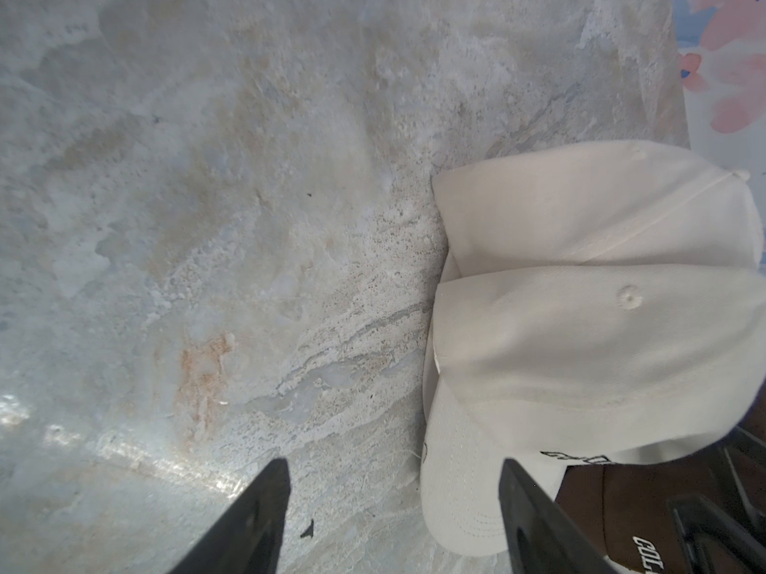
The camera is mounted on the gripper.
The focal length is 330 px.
**Question:** What's the approach distance from the fingertips to the fabric at [609, 315]? (Unit: cm)
**Answer:** ~6 cm

**Question:** Horizontally speaking, is the fabric at [609, 315] right of the tool tip?
**Answer:** yep

